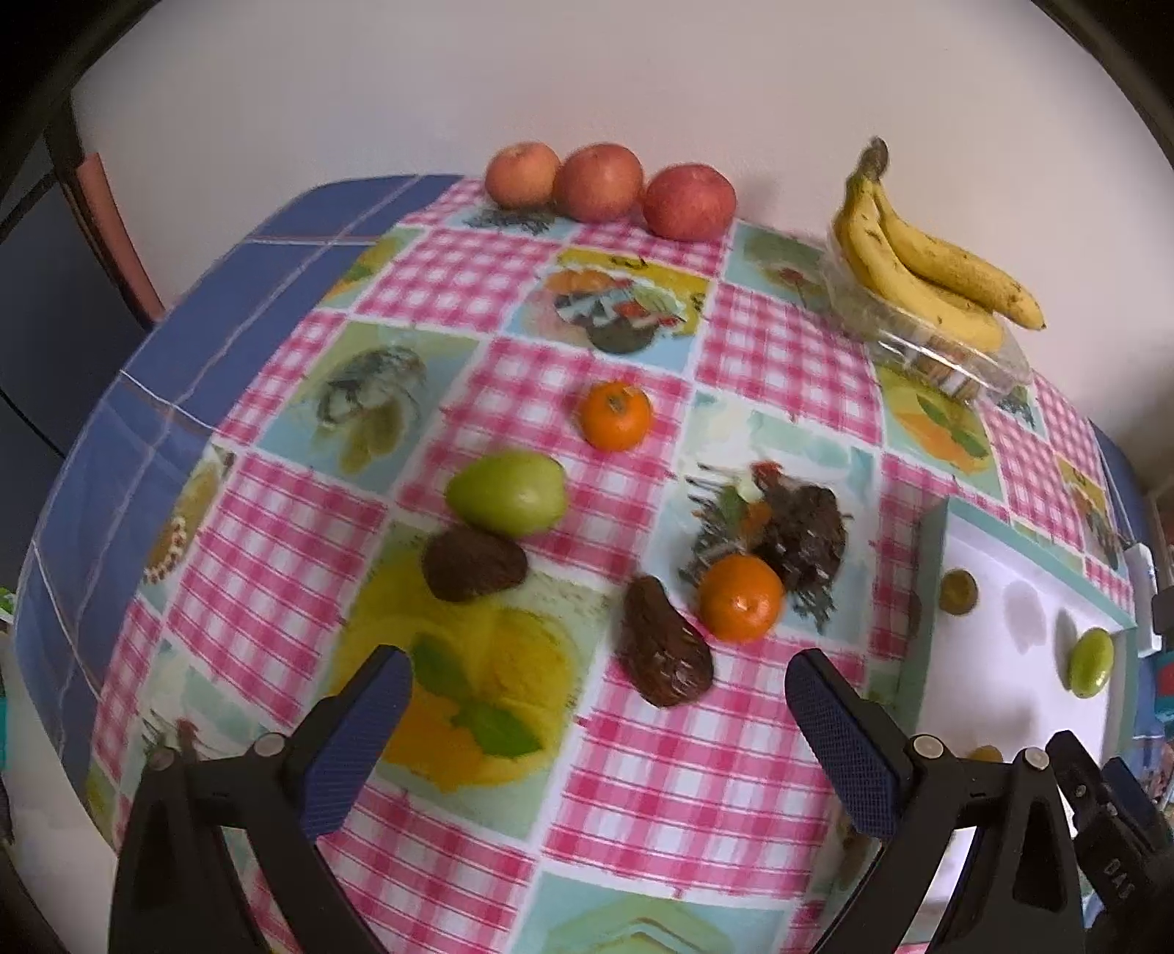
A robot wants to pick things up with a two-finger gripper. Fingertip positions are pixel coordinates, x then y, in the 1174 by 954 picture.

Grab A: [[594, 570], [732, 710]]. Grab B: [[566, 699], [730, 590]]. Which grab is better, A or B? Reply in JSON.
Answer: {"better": "A", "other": "blocked"}

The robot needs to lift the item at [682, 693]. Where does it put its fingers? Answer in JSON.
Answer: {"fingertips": [[659, 558], [668, 733]]}

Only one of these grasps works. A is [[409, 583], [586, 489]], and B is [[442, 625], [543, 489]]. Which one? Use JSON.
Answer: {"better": "A", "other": "finger_hits_object"}

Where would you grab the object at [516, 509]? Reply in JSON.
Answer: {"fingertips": [[406, 578], [594, 503]]}

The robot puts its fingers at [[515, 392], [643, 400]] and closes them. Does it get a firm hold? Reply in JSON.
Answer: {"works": false, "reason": "slips"}

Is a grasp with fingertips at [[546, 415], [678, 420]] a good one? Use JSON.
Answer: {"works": true}

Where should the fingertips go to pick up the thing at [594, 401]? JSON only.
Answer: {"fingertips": [[599, 497], [628, 379]]}

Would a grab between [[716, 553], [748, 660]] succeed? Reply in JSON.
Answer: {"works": true}

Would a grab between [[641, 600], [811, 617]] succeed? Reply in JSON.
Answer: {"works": false, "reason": "blocked"}

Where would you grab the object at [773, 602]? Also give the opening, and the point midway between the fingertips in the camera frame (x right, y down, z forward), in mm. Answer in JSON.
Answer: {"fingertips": [[692, 554], [771, 658]], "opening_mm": 58, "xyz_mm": [59, 39, 185]}

